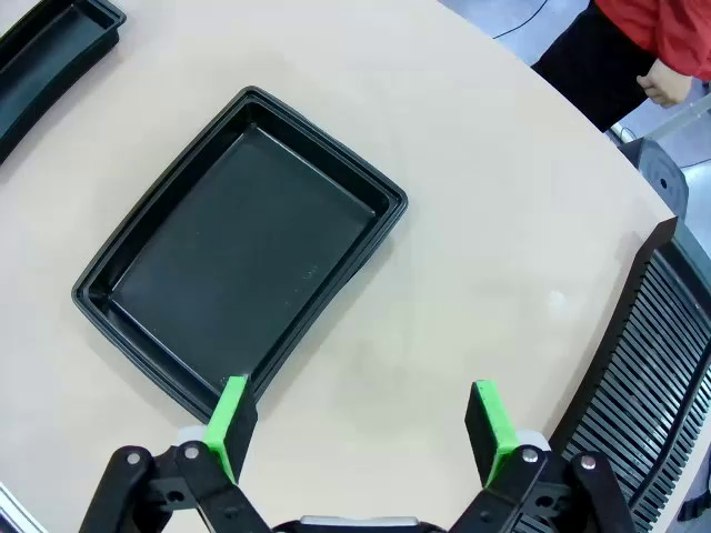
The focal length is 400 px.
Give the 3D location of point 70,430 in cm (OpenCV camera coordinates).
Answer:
(-20.7, 11.2, 22.1)

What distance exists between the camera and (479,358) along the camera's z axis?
277 millimetres

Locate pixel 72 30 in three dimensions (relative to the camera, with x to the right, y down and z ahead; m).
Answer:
(-0.278, -0.243, 0.263)

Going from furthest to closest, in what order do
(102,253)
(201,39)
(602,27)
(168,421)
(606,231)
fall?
(602,27) > (606,231) > (201,39) > (168,421) > (102,253)

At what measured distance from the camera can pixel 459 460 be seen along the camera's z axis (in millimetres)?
263

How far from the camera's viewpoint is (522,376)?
280 mm

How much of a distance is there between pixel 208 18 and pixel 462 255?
0.993 ft

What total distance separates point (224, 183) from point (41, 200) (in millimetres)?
159

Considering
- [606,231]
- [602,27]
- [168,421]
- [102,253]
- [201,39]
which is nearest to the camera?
[102,253]

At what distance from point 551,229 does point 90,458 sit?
1.320ft

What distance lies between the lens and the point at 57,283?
23.6 centimetres

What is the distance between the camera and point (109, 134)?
258 millimetres

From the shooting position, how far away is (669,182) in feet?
3.138

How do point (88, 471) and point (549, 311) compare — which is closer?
point (88, 471)

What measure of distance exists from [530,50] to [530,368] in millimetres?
1721

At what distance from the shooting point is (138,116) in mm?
264

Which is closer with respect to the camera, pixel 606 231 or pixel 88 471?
pixel 88 471

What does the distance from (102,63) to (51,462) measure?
333 millimetres

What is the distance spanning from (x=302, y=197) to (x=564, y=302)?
0.734 feet

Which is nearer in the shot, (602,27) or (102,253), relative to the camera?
(102,253)

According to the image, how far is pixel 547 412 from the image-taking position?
279 mm

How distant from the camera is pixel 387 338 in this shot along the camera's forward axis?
269 mm

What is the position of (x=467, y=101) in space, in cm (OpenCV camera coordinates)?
(9.6, -15.1, 31.0)
